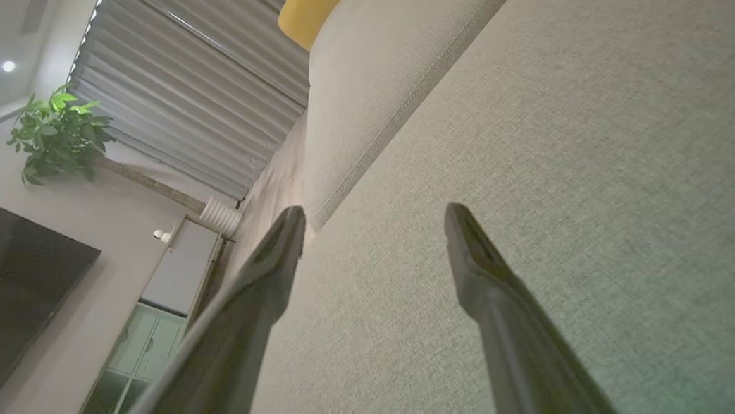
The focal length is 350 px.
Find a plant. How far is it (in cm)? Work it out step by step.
Location: (60, 134)
Endpoints: (36, 184), (75, 105)
Size in pixels = sqrt((75 - 36)^2 + (184 - 105)^2) = 88 px
Actual size: about 71.8 cm
Distance from the camera = focal length * actual size / size in pixels = 350 * 71.8 / 88 = 285.6 cm
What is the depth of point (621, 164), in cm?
15.6
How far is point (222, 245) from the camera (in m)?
3.132
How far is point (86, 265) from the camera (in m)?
2.403
